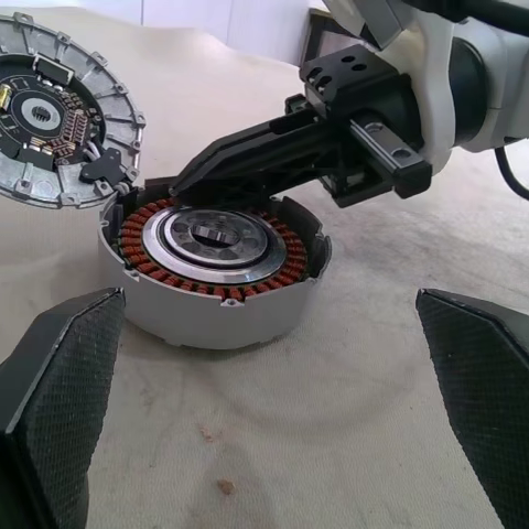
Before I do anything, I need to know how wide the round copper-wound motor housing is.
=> Around 0.083 metres across.
